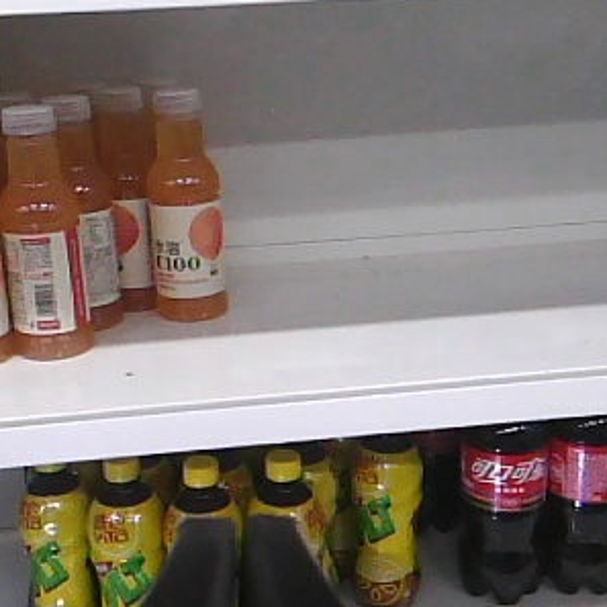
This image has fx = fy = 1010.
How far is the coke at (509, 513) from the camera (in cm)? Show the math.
Actual size ~ 6.3 cm
Edge pixels: (467, 512), (536, 514)
Size in pixels = sqrt((536 - 467)**2 + (514 - 512)**2) = 69 px
Depth = focal length * actual size / size in pixels = 1010 * 6.3 / 69 = 92.2 cm
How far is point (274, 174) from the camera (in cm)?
103.0
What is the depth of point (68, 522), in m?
0.876
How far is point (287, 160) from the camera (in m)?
1.026
